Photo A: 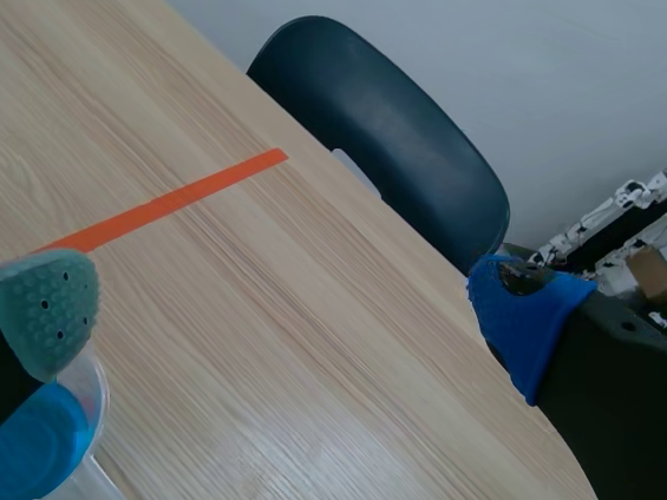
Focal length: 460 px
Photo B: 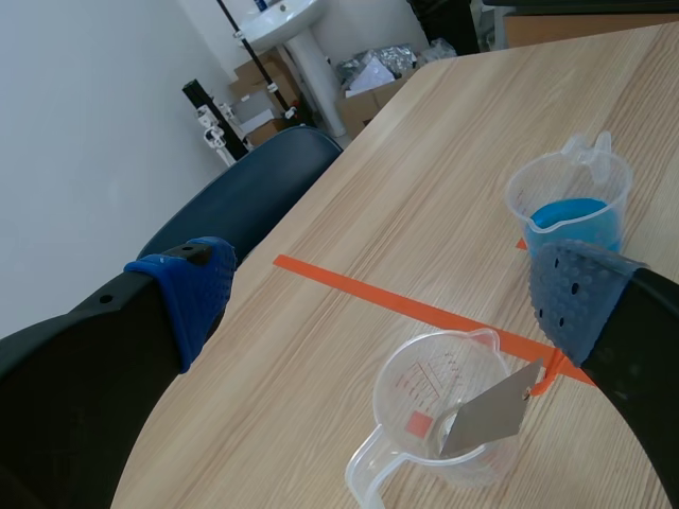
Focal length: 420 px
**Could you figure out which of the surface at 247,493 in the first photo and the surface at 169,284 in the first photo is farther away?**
The surface at 169,284 in the first photo, I'd say.

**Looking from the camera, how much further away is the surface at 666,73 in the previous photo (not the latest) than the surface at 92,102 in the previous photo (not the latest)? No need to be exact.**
About 766mm further away.

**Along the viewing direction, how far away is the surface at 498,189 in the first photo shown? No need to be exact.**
The depth is 563mm.

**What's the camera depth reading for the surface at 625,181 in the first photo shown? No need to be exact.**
1516mm or so.

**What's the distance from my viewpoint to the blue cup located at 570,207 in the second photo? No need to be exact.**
Roughly 396mm.

